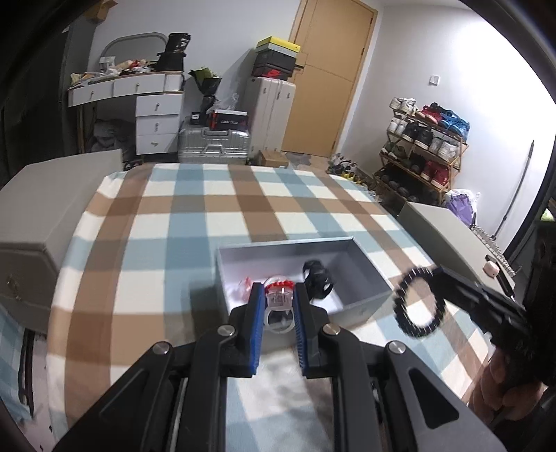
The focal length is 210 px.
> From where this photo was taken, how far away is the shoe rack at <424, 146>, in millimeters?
It's about 1146 millimeters away.
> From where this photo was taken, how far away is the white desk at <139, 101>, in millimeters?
It's about 1011 millimeters away.
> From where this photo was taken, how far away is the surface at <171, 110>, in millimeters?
It's about 1167 millimeters away.
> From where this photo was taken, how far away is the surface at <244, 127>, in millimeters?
It's about 1260 millimeters away.
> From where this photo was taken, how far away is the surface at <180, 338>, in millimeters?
It's about 183 millimeters away.
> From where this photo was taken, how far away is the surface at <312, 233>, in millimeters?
It's about 378 millimeters away.
